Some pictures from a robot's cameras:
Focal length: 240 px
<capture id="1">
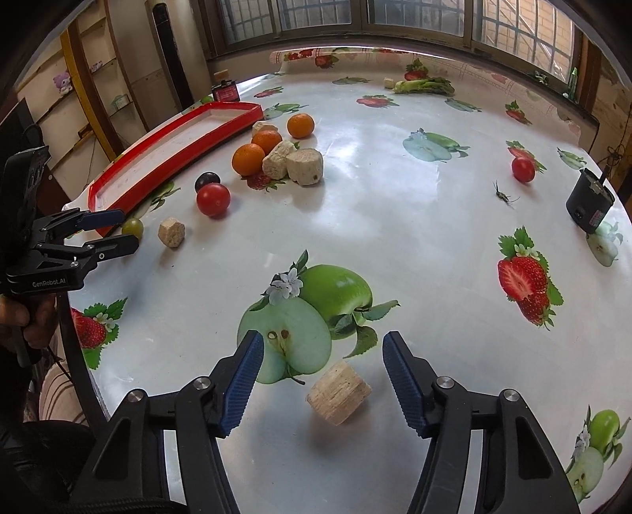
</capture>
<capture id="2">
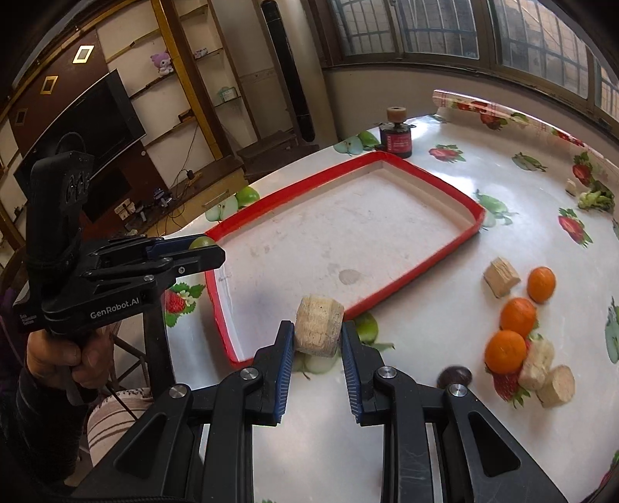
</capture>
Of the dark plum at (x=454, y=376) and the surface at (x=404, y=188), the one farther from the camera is the surface at (x=404, y=188).
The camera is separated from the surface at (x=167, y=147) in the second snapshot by 1630 mm.
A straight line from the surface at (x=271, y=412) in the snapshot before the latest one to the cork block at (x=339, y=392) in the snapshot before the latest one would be 46 mm long.
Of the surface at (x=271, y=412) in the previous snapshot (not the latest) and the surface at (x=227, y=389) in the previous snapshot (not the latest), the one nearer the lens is the surface at (x=227, y=389) in the previous snapshot (not the latest).
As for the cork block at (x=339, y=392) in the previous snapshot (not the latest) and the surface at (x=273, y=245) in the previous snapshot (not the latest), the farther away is the surface at (x=273, y=245) in the previous snapshot (not the latest).
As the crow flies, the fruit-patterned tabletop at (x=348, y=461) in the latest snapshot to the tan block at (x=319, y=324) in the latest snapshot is 119 mm.
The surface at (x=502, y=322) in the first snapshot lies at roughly 128 mm from the camera.
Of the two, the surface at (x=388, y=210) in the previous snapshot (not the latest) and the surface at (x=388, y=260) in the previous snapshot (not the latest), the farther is the surface at (x=388, y=210) in the previous snapshot (not the latest).
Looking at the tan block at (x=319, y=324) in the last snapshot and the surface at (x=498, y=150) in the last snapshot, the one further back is the surface at (x=498, y=150) in the last snapshot.
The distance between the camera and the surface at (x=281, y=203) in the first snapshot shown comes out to 206 mm.
